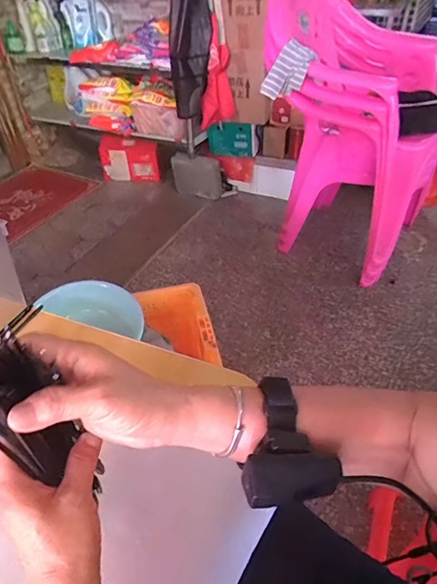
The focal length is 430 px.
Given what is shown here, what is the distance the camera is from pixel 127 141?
240.2 centimetres

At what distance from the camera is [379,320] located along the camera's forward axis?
1615 mm

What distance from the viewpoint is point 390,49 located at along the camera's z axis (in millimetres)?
1860

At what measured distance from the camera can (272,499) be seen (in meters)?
0.29

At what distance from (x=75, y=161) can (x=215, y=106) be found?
107.5cm

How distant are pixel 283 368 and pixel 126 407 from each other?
1.19 m

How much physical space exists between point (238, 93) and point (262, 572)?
2001 millimetres

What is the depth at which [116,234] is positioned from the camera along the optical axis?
220.8 centimetres

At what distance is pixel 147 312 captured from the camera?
1327 millimetres

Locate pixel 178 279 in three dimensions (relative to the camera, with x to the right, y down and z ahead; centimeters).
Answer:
(-17.7, -5.1, 185.3)

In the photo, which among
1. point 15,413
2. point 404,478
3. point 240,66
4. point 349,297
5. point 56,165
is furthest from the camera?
point 56,165

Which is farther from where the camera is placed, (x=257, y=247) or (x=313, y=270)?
(x=257, y=247)

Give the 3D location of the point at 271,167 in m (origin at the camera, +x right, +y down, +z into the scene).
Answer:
(0.283, -0.668, 2.347)

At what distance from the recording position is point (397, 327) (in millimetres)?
1590

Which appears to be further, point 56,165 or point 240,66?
point 56,165

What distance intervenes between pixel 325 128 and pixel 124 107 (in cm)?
109.6

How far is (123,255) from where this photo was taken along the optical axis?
7.261 ft

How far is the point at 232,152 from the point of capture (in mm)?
2373

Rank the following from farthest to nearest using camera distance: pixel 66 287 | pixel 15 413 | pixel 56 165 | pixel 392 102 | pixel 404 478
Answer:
pixel 56 165 > pixel 392 102 > pixel 66 287 > pixel 404 478 > pixel 15 413

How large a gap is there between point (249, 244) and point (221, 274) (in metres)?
0.31

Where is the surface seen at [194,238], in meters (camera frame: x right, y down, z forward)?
(-0.120, -0.266, 2.144)

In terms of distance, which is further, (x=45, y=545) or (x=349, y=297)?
(x=349, y=297)

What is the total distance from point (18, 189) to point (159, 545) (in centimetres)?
249.5
